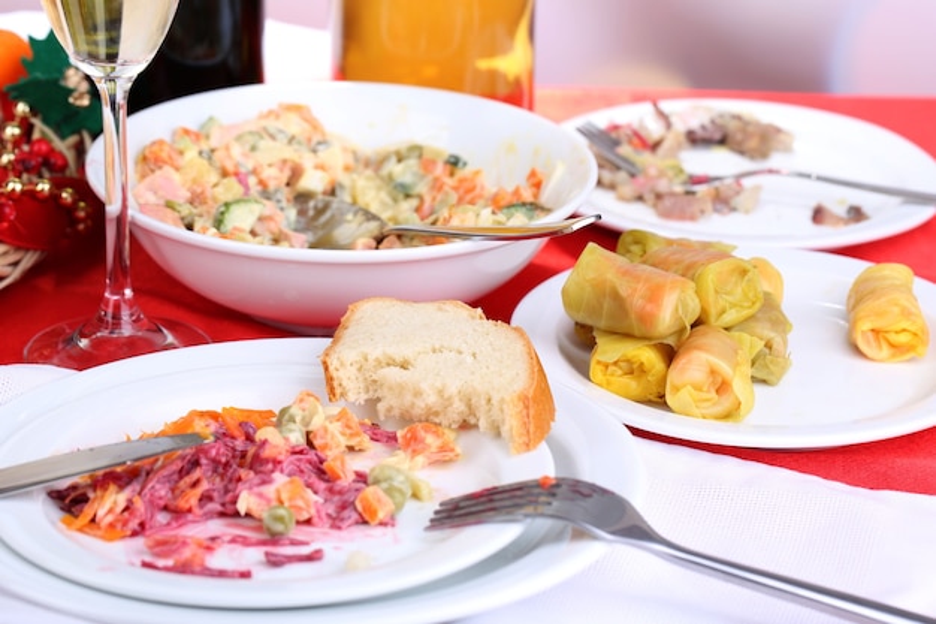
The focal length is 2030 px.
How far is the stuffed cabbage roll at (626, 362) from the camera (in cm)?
80.9
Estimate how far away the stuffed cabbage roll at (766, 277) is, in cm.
89.0
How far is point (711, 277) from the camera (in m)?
0.837
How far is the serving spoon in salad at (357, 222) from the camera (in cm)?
90.8
